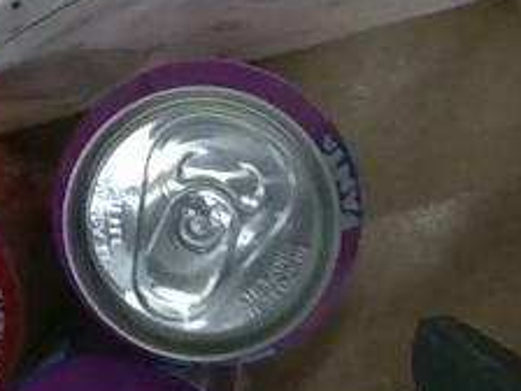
What's the camera depth reading for the purple beverage can @ 208,212 (cm)? Format: JSON Answer: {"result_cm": 17.9}
How wide do my fingers need to spread to hold the purple beverage can @ 208,212 (cm)? Format: JSON Answer: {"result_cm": 6.2}
Let me know the depth of the bag @ 487,19. [cm] Format: JSON Answer: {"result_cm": 27.9}
